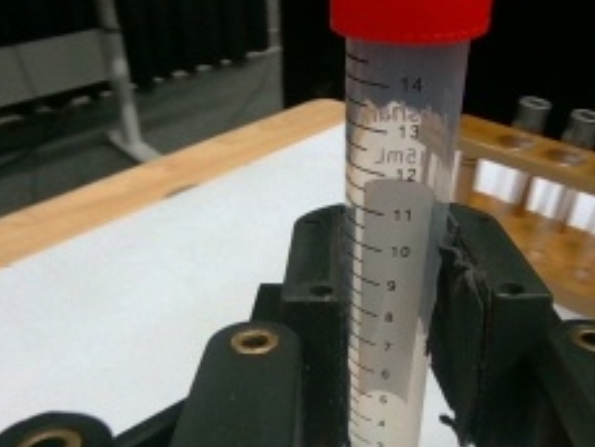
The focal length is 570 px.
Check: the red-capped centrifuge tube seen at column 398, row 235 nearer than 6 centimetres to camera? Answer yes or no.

No.

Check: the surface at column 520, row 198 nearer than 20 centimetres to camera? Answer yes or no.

No.

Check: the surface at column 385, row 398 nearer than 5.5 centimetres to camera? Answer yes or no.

No.

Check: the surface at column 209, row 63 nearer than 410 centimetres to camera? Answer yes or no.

Yes.

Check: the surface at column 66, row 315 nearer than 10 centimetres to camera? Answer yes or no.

No.

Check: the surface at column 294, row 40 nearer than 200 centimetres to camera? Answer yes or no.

Yes.

